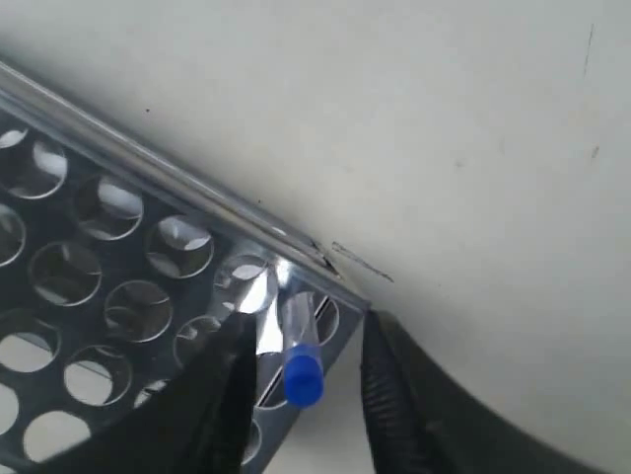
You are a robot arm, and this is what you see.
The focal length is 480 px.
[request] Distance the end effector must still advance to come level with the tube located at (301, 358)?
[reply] 24 millimeters
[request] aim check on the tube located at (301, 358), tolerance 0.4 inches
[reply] no
